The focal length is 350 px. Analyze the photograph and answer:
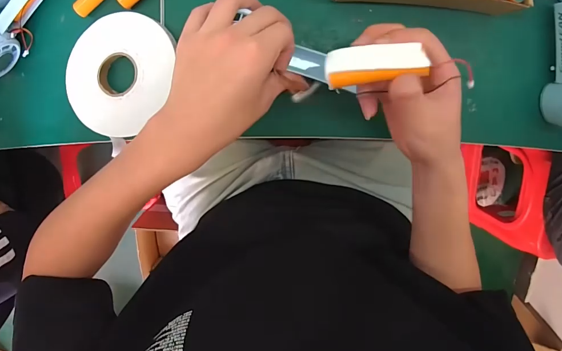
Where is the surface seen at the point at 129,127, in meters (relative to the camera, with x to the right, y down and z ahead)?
(-0.154, -0.051, 0.334)

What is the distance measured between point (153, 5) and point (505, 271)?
142.6 centimetres

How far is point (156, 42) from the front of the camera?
1.032ft

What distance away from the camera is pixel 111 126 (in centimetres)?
33.6

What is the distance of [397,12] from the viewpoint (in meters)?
0.32

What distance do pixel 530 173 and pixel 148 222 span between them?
3.365ft

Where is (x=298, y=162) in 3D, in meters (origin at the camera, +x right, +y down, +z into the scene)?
(0.024, -0.017, 0.475)

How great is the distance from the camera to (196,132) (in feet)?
0.84

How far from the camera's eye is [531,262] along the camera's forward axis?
116.1 centimetres

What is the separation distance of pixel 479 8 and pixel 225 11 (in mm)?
249

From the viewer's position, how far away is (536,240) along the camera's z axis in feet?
2.23

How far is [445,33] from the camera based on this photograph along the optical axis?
0.32 meters

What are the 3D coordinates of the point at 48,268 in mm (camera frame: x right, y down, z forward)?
(-221, 87, 274)

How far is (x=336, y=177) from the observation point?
0.48 m

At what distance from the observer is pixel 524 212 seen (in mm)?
715

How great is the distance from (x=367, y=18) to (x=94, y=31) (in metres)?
0.28
